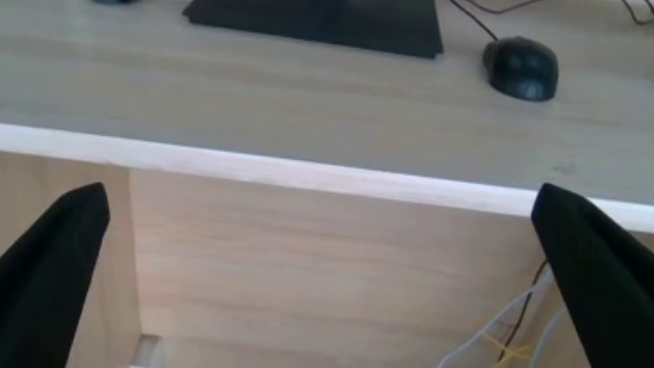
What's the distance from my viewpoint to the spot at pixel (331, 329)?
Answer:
About 1035 millimeters.
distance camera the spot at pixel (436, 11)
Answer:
Looks like 630 millimeters.
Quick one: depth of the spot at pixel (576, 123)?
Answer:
Its depth is about 419 millimeters.
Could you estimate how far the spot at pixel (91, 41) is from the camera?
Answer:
420 millimeters, roughly.
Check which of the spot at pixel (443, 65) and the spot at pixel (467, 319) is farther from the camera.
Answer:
The spot at pixel (467, 319) is further.
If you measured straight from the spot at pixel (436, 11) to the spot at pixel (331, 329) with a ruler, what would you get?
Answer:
Around 627 millimeters, point to point.
